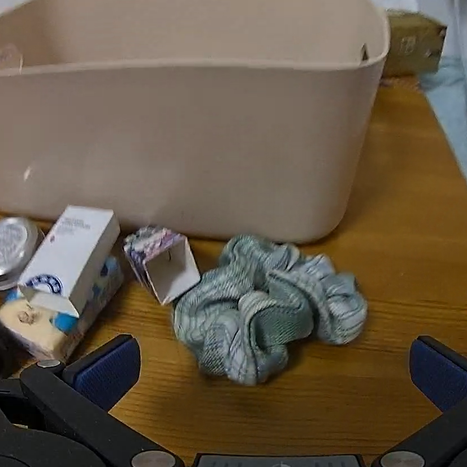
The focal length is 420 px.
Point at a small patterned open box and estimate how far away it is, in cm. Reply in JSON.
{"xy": [165, 265], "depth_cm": 20.3}
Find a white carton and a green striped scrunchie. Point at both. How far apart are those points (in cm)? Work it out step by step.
White carton: at (73, 258), depth ≈ 18.9 cm
Green striped scrunchie: at (268, 310), depth ≈ 16.7 cm
Offset in the image plane ≈ 9.8 cm
Depth offset = 18.9 − 16.7 = 2.2 cm
Total distance = √(offset in the image plane² + depth offset²) = √(9.8² + 2.2²) = 10.0 cm
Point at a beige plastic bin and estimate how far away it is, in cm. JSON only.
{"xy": [160, 137], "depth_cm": 18.7}
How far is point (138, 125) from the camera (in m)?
0.18
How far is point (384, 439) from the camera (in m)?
0.17
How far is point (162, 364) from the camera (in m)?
0.20
